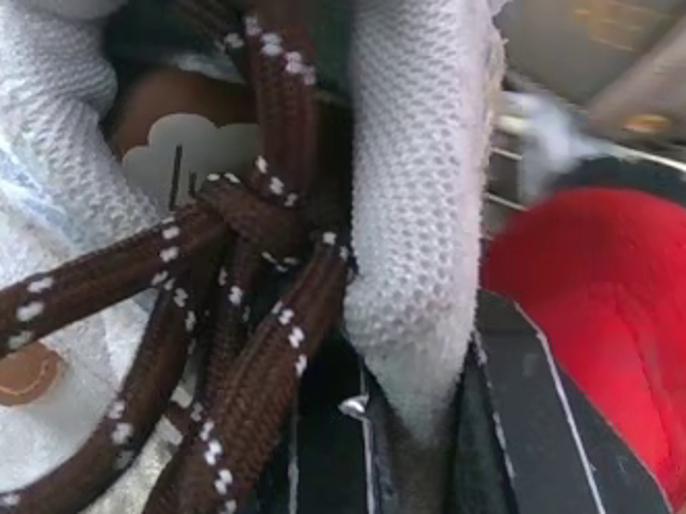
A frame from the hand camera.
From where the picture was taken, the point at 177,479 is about 63 millimetres away.
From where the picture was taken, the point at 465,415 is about 71 millimetres away.
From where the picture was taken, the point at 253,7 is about 66 millimetres away.
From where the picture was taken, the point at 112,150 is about 77 millimetres away.
